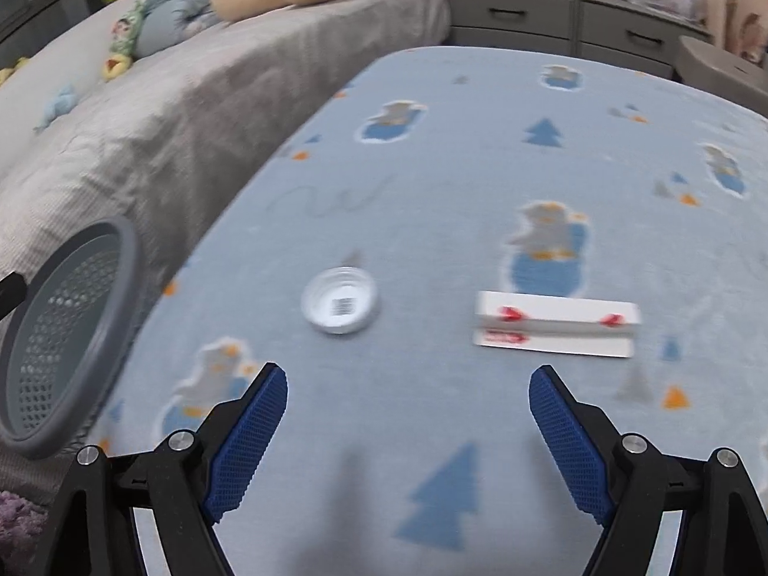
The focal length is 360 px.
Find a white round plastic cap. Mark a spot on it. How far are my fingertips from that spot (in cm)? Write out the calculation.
Where the fingertips would meet: pixel (412, 372), depth ≈ 12.9 cm
White round plastic cap: pixel (341, 301), depth ≈ 21.1 cm
Forward = object depth - fingertip depth = 21.1 - 12.9 = 8.2 cm
Right of the fingertips ≈ -4.1 cm
Down from the fingertips ≈ -2.0 cm
Straight-line distance = sqrt(forward^2 + right^2 + down^2) = sqrt(8.2^2 + (-4.1)^2 + (-2.0)^2) = 9.4 cm
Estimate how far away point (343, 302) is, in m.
0.21
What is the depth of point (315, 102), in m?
0.70
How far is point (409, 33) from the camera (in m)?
0.90
